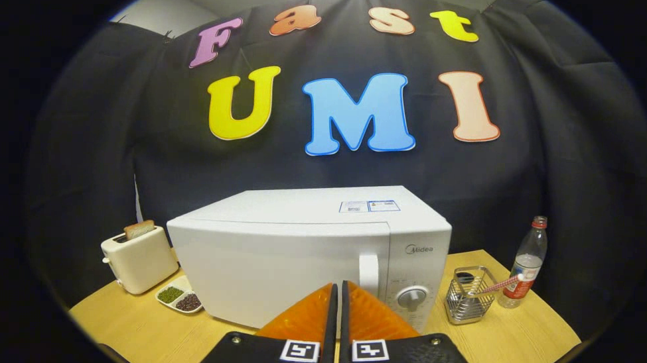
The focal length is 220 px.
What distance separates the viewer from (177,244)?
262 mm

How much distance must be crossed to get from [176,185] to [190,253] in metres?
0.62

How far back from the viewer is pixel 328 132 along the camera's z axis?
2.162 ft

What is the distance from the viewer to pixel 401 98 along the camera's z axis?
0.60 metres

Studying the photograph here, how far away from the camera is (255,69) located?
2.301 feet

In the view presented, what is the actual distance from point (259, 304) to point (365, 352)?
0.842 feet

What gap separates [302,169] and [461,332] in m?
0.64

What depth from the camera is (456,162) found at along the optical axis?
54.6cm

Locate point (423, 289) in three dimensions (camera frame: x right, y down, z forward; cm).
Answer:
(11.6, 14.4, 20.5)

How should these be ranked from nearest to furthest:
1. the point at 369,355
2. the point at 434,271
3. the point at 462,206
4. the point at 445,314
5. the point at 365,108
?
the point at 369,355, the point at 434,271, the point at 445,314, the point at 462,206, the point at 365,108

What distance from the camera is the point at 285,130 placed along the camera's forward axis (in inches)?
26.99

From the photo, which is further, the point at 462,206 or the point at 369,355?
the point at 462,206

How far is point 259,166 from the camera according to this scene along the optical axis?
2.297 ft

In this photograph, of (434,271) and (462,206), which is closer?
(434,271)

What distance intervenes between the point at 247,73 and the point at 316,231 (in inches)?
30.86

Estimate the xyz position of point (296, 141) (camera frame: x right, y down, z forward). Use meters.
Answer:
(-0.088, -0.147, 0.681)

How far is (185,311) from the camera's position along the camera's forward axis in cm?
30.7
